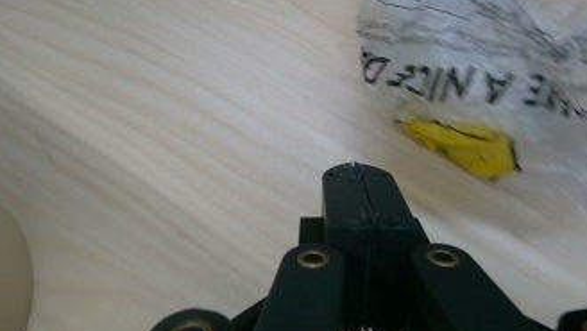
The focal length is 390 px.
Looking at this photo, would you say the wrapper at (494, 63) is nearer to the camera than pixel (72, 297)? True or false? true
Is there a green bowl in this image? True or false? false
Guess how far pixel (353, 18) is from the lens. 225 mm
